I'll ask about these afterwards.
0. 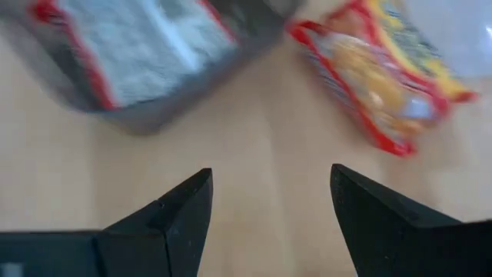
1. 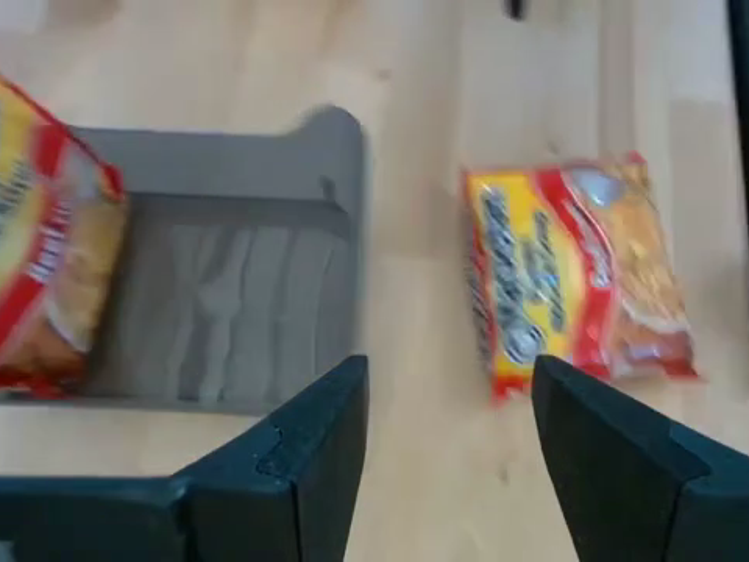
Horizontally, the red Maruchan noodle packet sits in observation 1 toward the left.
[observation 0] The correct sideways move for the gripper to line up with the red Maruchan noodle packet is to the right.
